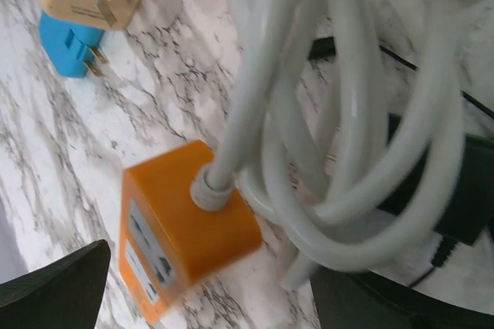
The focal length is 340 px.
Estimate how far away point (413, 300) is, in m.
0.083
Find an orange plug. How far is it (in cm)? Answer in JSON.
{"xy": [186, 226], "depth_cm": 11.1}
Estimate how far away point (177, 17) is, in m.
0.202
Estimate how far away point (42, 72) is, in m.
0.314
